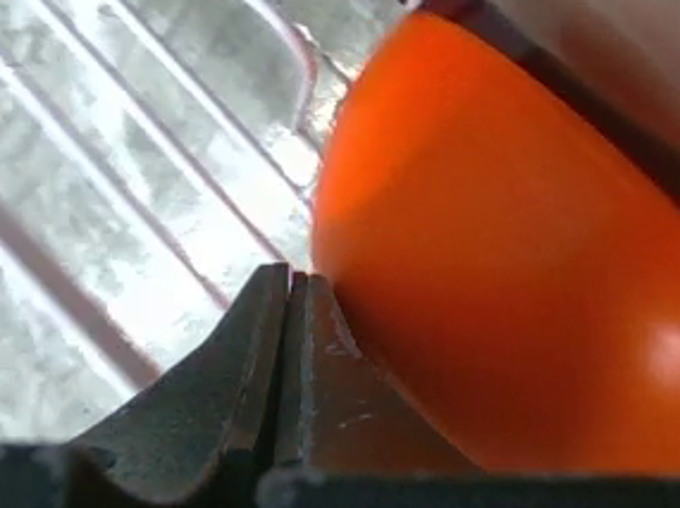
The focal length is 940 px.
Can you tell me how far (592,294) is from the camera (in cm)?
12.1

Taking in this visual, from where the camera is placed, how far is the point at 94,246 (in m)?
0.264

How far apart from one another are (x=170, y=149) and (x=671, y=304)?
0.165m

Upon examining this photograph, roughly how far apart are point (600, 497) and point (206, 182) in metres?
0.227

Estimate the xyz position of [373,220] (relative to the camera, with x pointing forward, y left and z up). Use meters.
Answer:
(0.137, -0.005, 0.005)

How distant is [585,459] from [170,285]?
162mm

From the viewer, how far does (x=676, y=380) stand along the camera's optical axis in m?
0.118

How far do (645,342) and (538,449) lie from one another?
0.77 inches

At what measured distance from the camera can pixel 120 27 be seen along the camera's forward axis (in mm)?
248

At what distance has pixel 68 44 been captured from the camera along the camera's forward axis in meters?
0.252

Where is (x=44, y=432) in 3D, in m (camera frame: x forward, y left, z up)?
(0.279, 0.087, -0.053)

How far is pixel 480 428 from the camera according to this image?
4.92 inches

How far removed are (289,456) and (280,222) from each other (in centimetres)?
17.7

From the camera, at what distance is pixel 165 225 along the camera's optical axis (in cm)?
25.9

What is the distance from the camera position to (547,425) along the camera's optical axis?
0.123 m

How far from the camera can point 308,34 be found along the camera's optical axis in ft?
0.790

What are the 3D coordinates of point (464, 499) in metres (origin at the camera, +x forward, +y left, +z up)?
(0.034, -0.004, -0.009)
